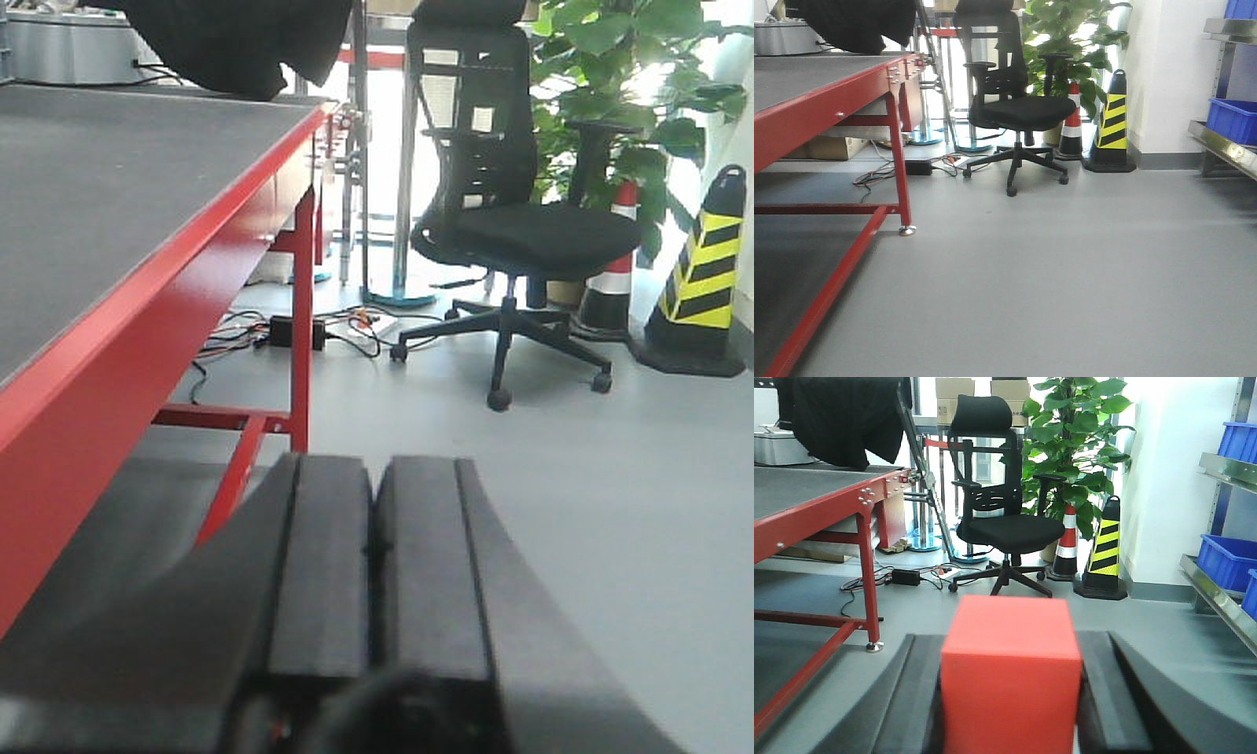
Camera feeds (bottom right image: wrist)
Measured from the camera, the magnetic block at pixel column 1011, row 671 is 8 centimetres away.
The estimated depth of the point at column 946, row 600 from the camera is 227 centimetres.
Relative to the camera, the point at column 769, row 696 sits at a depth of 148 centimetres.
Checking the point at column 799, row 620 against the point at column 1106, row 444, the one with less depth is the point at column 799, row 620.
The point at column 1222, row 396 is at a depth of 193 centimetres.
